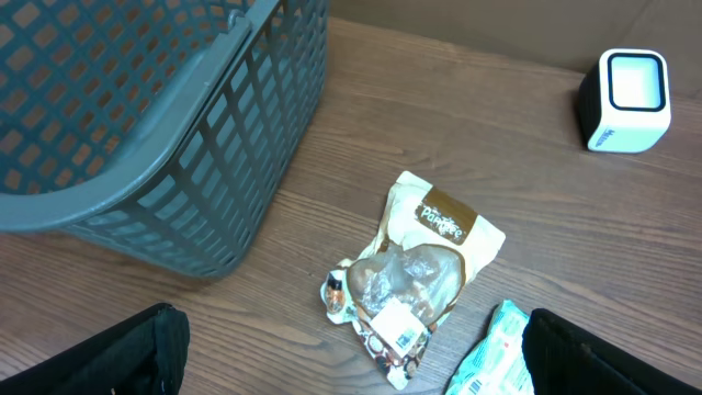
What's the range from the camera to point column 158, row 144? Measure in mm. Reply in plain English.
Seen from the camera, point column 158, row 144 lies at a depth of 207 millimeters.
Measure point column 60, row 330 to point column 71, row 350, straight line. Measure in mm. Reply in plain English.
Going straight from point column 60, row 330 to point column 71, row 350 covers 466 millimeters.
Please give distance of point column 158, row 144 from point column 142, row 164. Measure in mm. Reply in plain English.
The vector from point column 158, row 144 to point column 142, row 164 has a length of 15 millimeters.
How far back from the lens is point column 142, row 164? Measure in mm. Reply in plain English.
From the viewpoint of this photo, point column 142, row 164 is 201 millimeters away.
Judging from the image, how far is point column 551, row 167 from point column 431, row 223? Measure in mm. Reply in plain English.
The distance separating point column 551, row 167 and point column 431, row 223 is roughly 213 millimeters.
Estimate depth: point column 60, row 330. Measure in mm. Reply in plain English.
In this image, the depth of point column 60, row 330 is roughly 411 millimeters.
